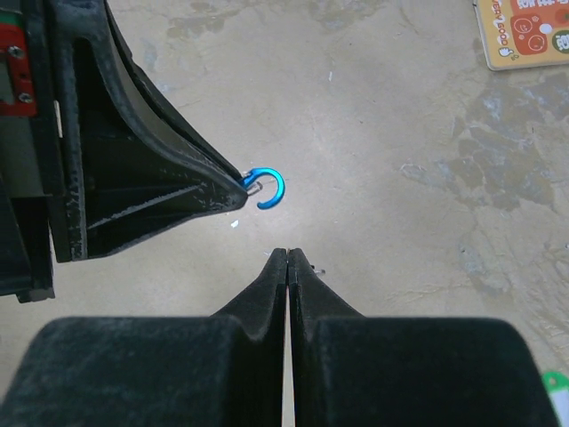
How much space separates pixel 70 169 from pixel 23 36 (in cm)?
4.2

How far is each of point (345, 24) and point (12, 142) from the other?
0.317 m

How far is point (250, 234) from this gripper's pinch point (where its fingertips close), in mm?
137

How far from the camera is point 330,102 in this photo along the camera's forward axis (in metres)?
0.305

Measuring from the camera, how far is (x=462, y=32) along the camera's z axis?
308 millimetres

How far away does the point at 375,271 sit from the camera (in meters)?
0.265

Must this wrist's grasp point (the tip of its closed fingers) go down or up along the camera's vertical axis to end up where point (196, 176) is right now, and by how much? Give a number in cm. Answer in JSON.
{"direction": "up", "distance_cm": 3.3}

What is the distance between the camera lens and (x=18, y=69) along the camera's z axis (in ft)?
0.218

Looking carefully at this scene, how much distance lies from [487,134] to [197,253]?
0.255m

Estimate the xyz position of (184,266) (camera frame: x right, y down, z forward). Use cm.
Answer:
(-8.6, 3.9, 28.3)

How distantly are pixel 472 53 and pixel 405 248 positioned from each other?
0.185 meters

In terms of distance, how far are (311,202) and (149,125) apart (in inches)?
7.46

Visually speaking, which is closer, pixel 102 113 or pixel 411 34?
pixel 102 113

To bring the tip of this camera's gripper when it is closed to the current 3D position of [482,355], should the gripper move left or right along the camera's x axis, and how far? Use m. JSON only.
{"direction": "right", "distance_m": 0.019}

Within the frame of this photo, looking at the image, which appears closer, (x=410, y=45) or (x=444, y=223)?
(x=444, y=223)

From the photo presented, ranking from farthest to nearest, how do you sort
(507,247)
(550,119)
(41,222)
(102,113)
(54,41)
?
(550,119)
(507,247)
(41,222)
(102,113)
(54,41)

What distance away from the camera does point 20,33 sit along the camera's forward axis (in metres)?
0.062

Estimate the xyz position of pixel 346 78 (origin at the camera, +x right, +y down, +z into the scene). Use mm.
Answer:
(50, -124, 310)

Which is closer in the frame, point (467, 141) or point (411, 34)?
point (467, 141)

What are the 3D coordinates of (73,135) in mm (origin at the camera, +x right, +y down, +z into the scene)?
(-56, -21, 89)

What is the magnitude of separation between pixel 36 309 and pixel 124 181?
9.22 inches

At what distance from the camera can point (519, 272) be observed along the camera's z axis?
253 mm

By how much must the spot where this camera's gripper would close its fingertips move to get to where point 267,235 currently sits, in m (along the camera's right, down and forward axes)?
(-0.018, -0.002, 0.132)

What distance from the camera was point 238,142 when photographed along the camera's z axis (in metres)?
0.305

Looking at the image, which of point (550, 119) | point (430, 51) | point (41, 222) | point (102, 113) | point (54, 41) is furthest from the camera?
point (430, 51)

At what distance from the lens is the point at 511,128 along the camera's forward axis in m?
0.281

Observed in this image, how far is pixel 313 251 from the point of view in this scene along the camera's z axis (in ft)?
0.900
